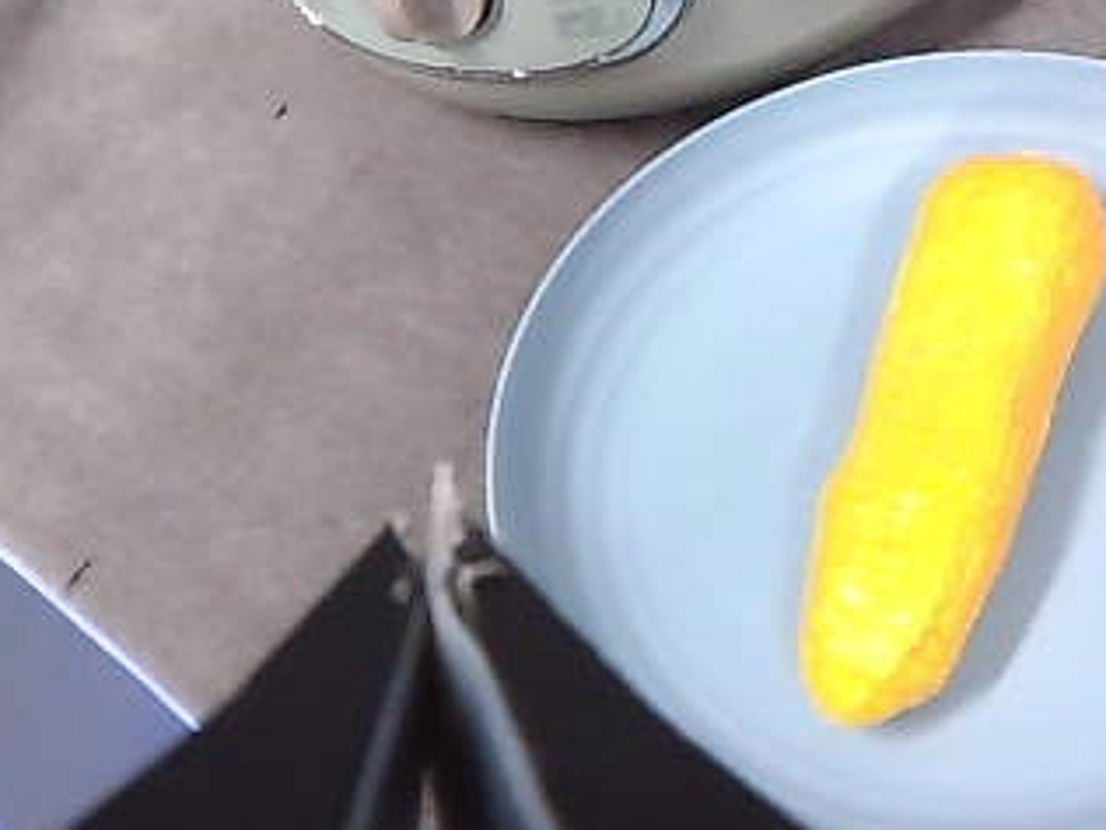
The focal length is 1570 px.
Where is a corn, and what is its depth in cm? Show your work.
Pixel: (1009, 257)
Opposite edges: (848, 724), (1040, 160)
Size in pixels = √((1040 - 848)² + (724 - 160)²) = 596 px
True size ≈ 12.7 cm
Distance from the camera = focal length × true size / size in pixels = 1570 × 12.7 / 596 = 33.5 cm
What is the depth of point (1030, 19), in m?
0.415
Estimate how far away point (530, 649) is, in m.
0.105
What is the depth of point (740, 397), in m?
0.374
